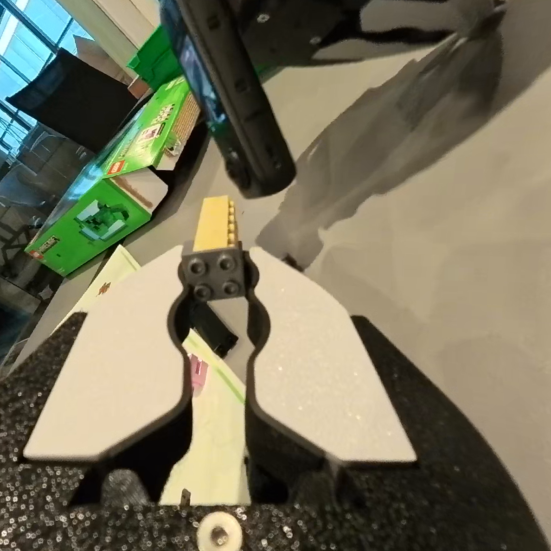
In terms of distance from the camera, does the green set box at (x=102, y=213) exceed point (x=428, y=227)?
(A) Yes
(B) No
A
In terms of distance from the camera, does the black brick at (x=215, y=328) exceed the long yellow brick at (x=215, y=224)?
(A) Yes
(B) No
A
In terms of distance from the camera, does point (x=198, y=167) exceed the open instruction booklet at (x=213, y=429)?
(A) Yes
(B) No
A
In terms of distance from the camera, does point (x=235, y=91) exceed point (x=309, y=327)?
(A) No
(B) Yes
B
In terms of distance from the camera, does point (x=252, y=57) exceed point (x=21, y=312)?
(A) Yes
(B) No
B
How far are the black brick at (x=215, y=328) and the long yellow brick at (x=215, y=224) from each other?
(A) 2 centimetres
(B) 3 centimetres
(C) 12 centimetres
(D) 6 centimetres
C
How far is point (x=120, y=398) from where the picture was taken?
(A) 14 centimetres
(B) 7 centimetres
B
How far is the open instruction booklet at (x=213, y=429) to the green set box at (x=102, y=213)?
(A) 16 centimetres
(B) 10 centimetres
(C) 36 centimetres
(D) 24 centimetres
C
